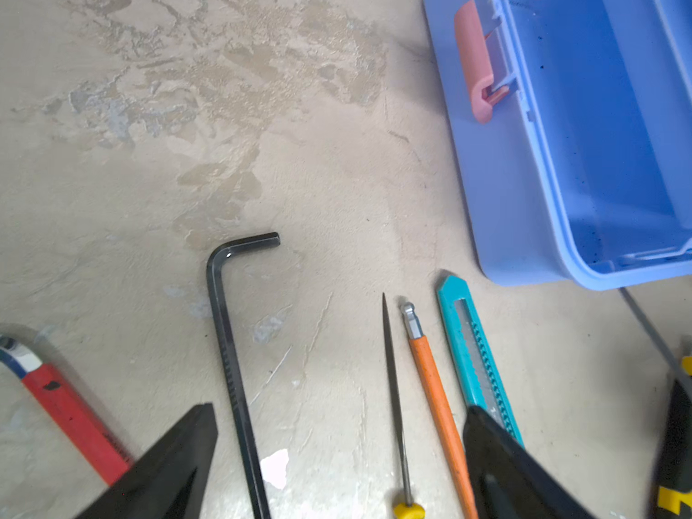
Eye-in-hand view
Input: What forward distance along the gripper's axis separates the fingertips from the teal cutter at [472, 355]? Reply in plain English.
Output: 3.6 inches more.
Input: What distance is the tool kit box at [602, 150] from the robot's fingertips? Reply in plain English.
Output: Approximately 12.2 inches.
Input: How far apart sideways are the gripper tips and the teal cutter at [472, 355], and in what direction? Reply in plain English.
Output: Close to 3.7 inches right.
